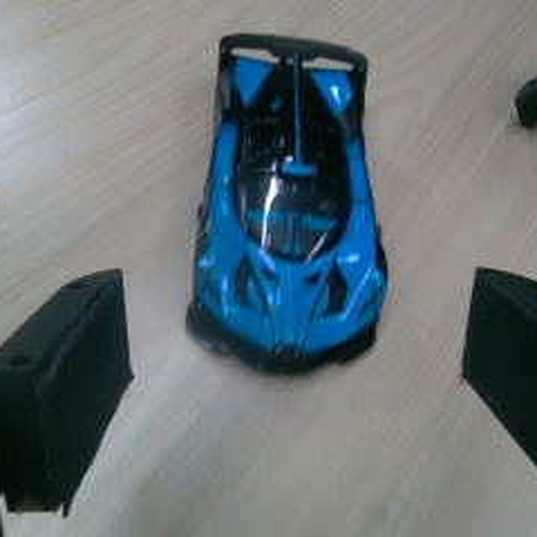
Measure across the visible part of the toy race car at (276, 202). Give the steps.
True size ≈ 6.2 cm
Edges: (204, 195), (373, 213)
Size in pixels = √((373 − 204)² + (213 − 195)²) = 170 px
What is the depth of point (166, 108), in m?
0.233
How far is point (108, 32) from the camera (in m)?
0.261
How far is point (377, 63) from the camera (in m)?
0.279
